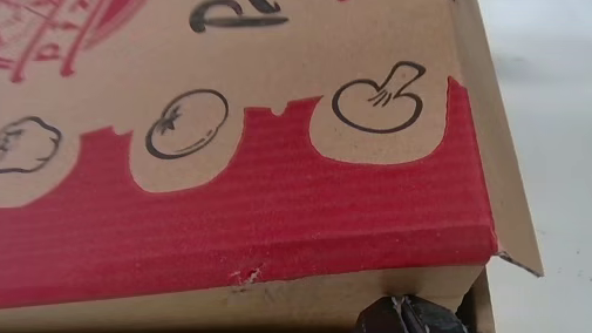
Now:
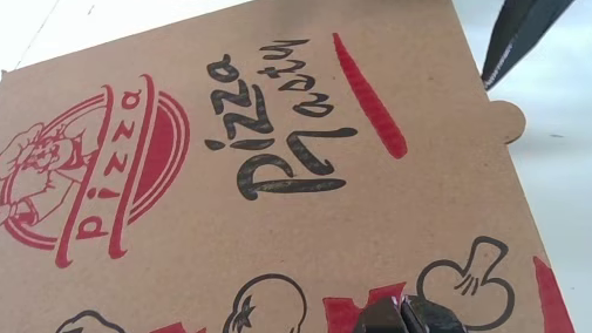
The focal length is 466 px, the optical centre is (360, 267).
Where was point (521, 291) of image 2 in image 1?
[430, 103]
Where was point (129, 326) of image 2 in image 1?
[65, 129]
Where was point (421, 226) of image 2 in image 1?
[348, 53]
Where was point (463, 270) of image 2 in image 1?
[379, 86]
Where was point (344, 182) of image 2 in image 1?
[286, 19]
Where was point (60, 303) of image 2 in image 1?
[7, 110]
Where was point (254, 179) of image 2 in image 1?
[205, 16]
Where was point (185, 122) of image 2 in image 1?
out of view
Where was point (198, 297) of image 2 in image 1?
[132, 106]
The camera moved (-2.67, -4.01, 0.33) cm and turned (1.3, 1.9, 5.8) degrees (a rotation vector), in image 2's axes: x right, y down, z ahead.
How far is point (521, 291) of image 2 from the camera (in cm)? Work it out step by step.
Match in image 1: (430, 103)
Lens distortion: small
With the camera's turn undone = (430, 103) rotated by (-1.3, -1.9, -5.8) degrees = (398, 110)
Disparity in y = 110 - 291 = -181 px
Pixels from centre = 110 - 267 = -157 px
Depth = (focal length · move down - pixels from centre · move ahead) / disparity = (466 · (-4.01) - (-157) · 0.33) / (-181) = (-1868.66 - (-51.81)) / (-181) = -1816.85 / (-181) = 10.0 cm
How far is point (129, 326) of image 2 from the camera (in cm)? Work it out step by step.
Match in image 1: (65, 129)
Lens distortion: small
With the camera's turn undone = (65, 129) rotated by (-1.3, -1.9, -5.8) degrees = (32, 169)
Disparity in y = 169 - 326 = -157 px
Pixels from centre = 169 - 267 = -98 px
Depth = (focal length · move down - pixels from centre · move ahead) / disparity = (466 · (-4.01) - (-98) · 0.33) / (-157) = (-1868.66 - (-32.34)) / (-157) = -1836.32 / (-157) = 11.7 cm
